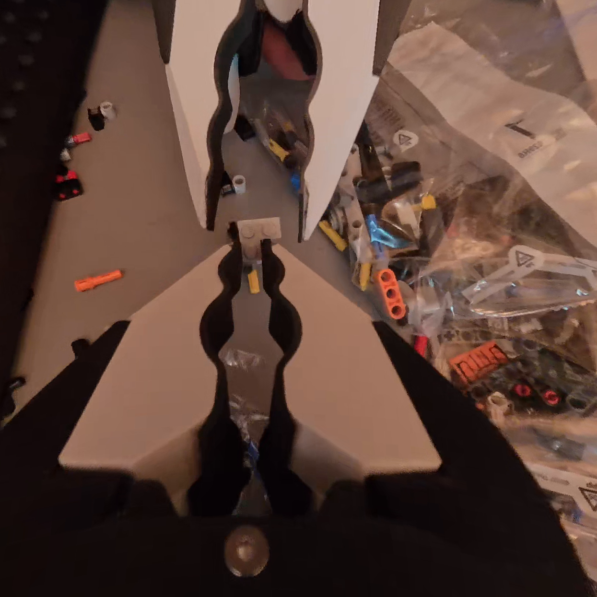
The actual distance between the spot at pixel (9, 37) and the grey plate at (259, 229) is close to 23.9cm.
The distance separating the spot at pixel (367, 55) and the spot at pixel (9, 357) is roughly 20.4cm.
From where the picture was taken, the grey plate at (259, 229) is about 14.5cm away.
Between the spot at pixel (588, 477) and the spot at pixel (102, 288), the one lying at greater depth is the spot at pixel (102, 288).
